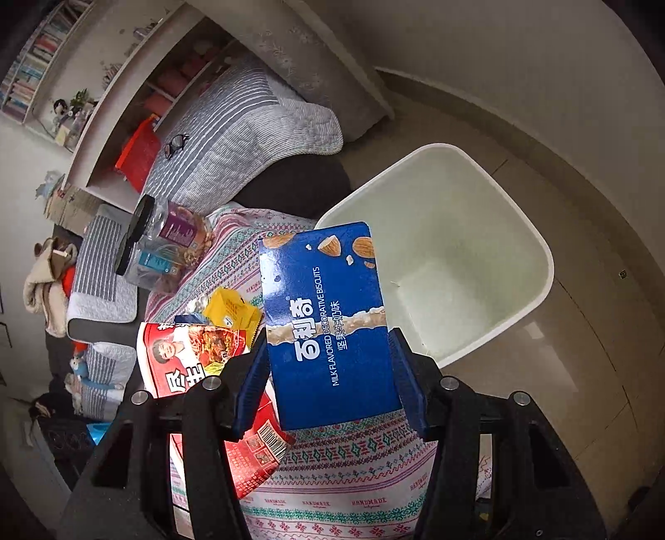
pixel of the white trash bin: (477,207)
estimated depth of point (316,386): 10.3 centimetres.
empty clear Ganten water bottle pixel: Not in the image.
